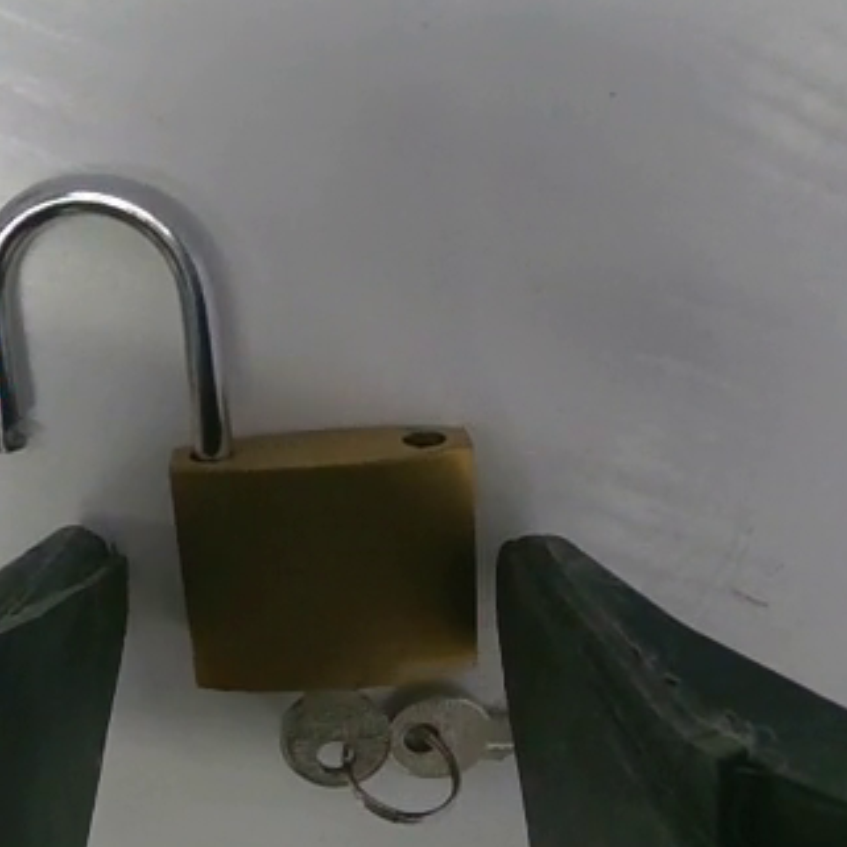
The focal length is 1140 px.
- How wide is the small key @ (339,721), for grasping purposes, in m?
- approx. 0.015m
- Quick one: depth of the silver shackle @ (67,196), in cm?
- approx. 13.3cm
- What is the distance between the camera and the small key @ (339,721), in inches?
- approx. 6.2in
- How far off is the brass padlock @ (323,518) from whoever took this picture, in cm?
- approx. 14.1cm
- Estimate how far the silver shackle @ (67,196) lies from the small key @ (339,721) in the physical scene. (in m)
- approx. 0.079m
